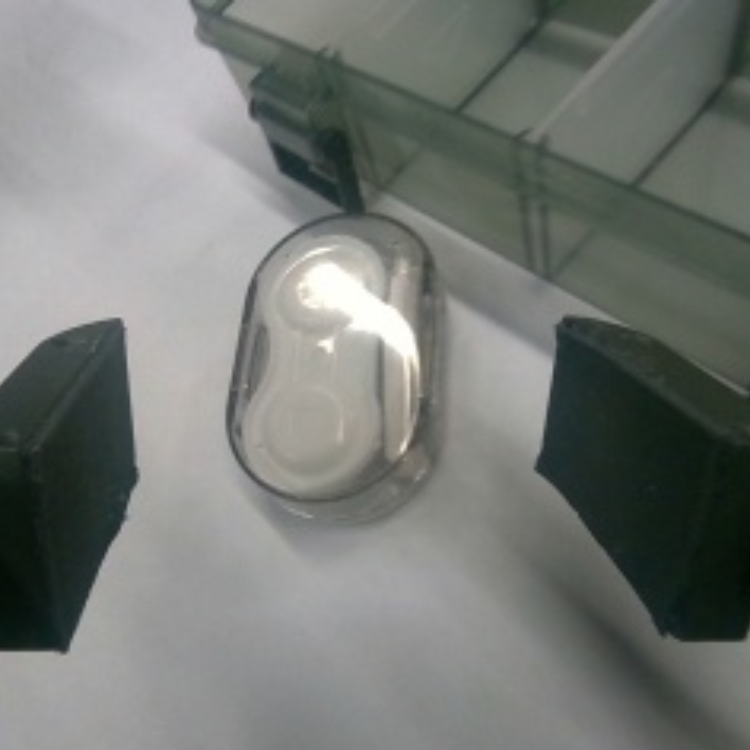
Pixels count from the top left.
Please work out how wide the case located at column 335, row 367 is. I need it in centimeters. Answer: approximately 4.0 cm
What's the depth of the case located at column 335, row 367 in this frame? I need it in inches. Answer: approximately 5.2 in
